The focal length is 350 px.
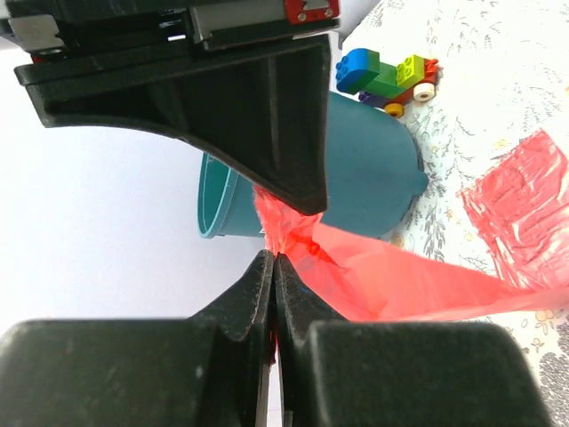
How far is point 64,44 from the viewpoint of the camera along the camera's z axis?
91 millimetres

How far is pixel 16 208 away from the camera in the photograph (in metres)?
0.526

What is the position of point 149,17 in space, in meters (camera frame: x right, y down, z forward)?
(-0.038, -0.059, 0.102)

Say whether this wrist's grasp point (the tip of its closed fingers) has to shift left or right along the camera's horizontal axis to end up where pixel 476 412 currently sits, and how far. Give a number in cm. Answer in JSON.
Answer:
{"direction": "right", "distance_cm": 1.8}

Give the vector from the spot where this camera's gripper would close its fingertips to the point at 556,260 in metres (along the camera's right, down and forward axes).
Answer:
(0.255, 0.022, 0.164)

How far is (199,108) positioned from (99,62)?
36 millimetres

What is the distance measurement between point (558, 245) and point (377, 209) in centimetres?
19.5

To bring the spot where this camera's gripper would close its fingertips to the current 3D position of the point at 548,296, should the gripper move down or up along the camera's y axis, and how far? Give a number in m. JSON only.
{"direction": "down", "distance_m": 0.054}

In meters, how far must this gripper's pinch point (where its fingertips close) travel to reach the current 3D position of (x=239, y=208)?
0.247

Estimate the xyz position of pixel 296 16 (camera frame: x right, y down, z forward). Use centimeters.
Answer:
(0.6, -6.4, 11.0)

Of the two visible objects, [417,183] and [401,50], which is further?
[401,50]

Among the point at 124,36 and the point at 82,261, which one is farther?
the point at 82,261

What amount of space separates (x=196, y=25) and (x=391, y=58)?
0.579 m

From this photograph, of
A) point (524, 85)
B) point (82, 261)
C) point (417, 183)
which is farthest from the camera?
point (82, 261)

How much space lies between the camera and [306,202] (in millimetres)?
164

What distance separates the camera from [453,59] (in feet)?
1.512

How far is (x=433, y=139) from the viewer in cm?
47.6

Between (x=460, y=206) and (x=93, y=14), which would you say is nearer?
(x=93, y=14)

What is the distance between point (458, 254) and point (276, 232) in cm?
33.7

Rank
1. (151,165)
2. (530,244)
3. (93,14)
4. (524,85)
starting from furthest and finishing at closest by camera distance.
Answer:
(151,165) → (524,85) → (530,244) → (93,14)

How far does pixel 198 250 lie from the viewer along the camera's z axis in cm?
60.8

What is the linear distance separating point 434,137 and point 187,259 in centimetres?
43.0

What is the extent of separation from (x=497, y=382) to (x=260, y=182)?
12.5cm

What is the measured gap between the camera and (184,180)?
2.034 feet

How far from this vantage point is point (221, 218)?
0.392 m

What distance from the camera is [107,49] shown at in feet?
0.330

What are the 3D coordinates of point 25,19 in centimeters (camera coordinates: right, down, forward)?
(-5.9, -4.7, 8.1)
